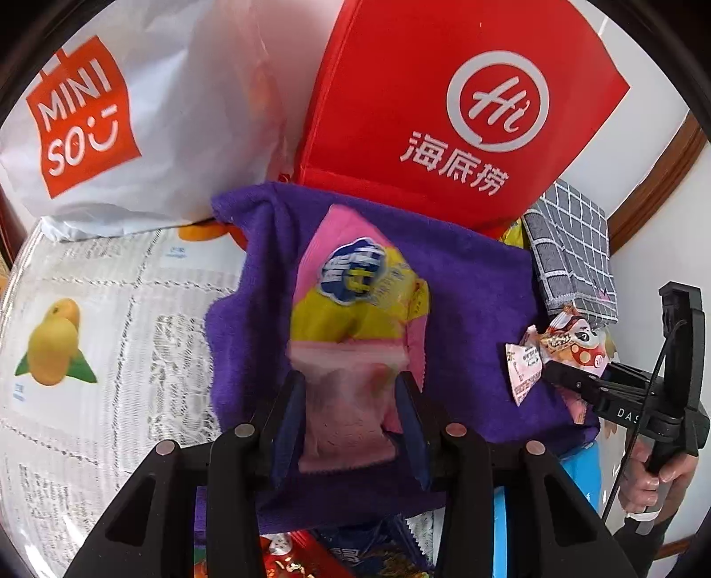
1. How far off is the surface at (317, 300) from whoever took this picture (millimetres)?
About 131 millimetres.
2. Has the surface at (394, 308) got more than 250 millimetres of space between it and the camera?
no
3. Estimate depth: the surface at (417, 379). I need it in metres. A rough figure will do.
Somewhere near 0.16 metres.
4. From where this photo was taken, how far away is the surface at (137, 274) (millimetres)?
Close to 148 millimetres.
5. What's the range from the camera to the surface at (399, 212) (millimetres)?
Approximately 207 millimetres.
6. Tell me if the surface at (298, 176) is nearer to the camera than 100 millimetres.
no
